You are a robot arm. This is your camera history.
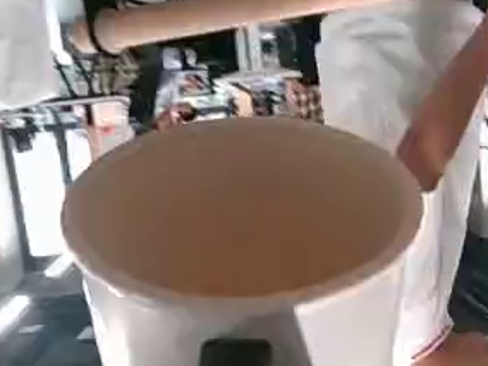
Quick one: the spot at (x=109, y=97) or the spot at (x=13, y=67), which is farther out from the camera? spot at (x=109, y=97)
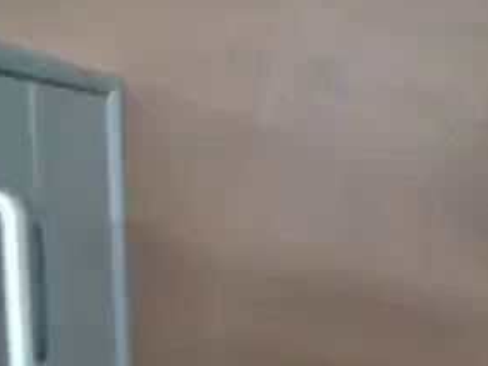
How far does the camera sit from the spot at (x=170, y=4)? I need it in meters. 0.64
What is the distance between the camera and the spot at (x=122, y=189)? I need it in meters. 0.65
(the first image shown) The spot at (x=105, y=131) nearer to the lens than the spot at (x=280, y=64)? No.
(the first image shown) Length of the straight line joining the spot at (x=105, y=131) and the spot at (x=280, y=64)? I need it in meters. 1.76
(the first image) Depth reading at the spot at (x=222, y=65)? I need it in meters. 5.17
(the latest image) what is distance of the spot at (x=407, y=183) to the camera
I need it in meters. 0.61
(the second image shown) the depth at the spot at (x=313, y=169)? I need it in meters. 0.62
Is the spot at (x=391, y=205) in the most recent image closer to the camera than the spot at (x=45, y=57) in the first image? Yes.
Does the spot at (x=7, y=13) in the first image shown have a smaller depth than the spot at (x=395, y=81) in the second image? No.
